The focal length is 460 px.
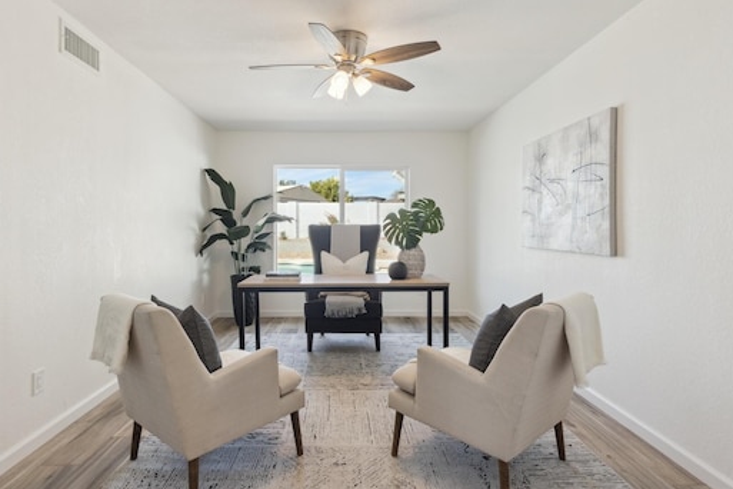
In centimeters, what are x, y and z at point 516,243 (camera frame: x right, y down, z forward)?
(140, -1, 441)

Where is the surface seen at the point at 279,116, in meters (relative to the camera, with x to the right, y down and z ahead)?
(-0.97, -1.42, 5.00)

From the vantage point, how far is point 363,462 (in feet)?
7.49

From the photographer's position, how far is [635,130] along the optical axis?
2.65 metres

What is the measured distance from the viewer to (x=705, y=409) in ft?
7.24

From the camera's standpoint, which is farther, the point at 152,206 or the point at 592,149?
the point at 152,206

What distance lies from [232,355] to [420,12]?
2166 millimetres

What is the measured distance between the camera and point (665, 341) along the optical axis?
247 cm

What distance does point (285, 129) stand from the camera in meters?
5.65

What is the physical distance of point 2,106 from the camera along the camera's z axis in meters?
2.06

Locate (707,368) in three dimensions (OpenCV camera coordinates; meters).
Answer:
(1.53, 0.55, 2.19)

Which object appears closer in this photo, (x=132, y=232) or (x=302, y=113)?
(x=132, y=232)

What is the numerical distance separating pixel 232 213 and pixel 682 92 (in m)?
4.45

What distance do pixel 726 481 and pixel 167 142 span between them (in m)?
4.36

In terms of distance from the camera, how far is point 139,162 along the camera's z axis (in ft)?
11.6

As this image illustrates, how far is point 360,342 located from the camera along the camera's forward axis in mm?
4531

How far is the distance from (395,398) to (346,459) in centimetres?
37

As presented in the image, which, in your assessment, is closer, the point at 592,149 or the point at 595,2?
the point at 595,2

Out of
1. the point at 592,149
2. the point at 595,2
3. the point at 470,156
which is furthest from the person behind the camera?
the point at 470,156

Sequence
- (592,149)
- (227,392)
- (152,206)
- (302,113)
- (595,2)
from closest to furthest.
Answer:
(227,392) → (595,2) → (592,149) → (152,206) → (302,113)

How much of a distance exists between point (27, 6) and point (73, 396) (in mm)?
2168

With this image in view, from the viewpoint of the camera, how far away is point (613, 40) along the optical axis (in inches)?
111

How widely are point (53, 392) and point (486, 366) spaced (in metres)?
2.30
